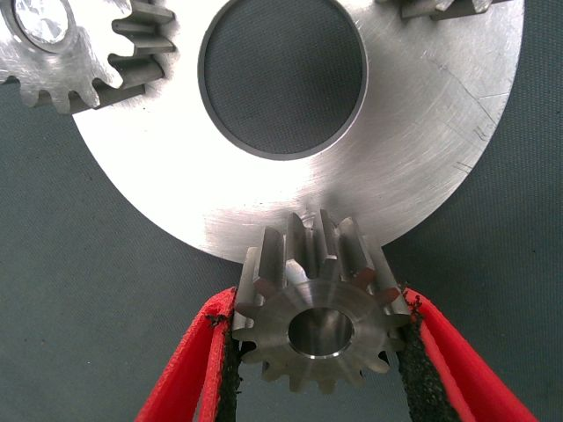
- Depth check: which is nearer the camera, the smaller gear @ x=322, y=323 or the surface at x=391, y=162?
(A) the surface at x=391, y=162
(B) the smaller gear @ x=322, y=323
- B
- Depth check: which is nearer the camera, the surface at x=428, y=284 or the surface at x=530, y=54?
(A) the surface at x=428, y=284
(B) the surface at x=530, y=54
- B
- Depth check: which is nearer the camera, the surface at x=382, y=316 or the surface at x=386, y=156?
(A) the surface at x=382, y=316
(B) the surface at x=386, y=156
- A
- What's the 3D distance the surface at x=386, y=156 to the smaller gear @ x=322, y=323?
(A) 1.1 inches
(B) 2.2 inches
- B
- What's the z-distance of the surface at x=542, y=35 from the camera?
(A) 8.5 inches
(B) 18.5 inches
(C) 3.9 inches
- C
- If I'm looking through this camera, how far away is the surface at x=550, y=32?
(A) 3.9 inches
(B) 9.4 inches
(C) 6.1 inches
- A
